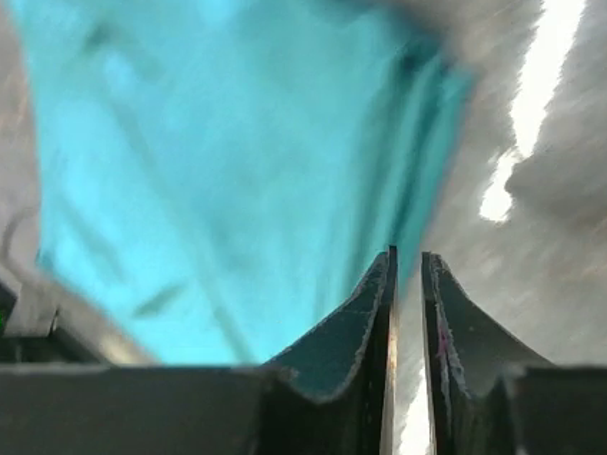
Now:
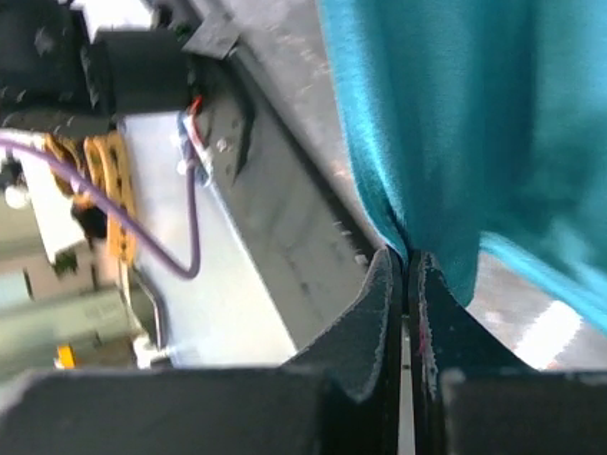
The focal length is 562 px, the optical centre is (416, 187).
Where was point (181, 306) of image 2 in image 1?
out of view
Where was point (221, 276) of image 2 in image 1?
out of view
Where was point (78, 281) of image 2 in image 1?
out of view
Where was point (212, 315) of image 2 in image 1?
out of view
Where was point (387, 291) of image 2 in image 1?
on the gripper
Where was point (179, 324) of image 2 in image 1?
out of view
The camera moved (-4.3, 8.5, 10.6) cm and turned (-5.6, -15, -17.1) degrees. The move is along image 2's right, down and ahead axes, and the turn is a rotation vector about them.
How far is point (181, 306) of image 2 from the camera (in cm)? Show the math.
Match in image 1: out of view, so can't triangulate
Depth ≈ 62.2 cm
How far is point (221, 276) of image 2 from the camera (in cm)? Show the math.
Match in image 1: out of view, so can't triangulate
Depth ≈ 47.5 cm
